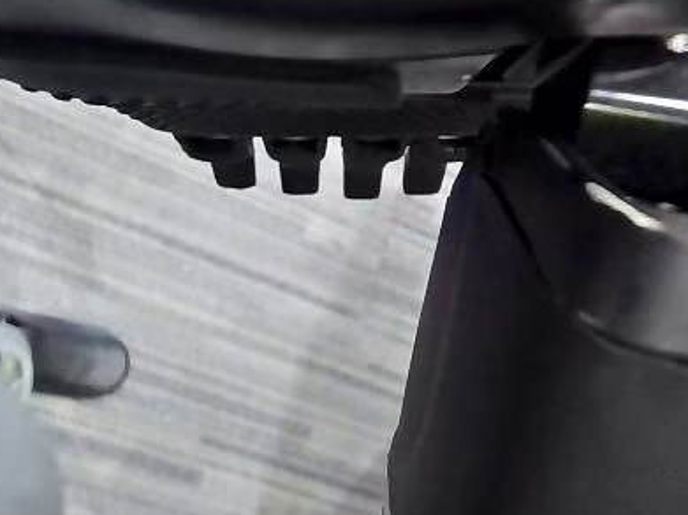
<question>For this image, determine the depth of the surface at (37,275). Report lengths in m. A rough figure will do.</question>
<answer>Approximately 0.54 m.</answer>
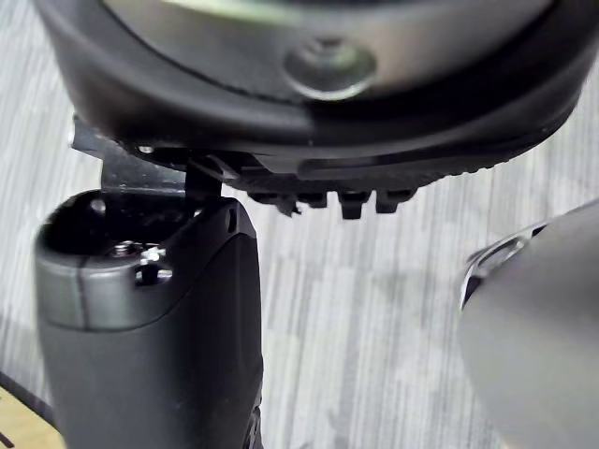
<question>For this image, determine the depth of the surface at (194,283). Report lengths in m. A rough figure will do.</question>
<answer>Approximately 0.06 m.</answer>
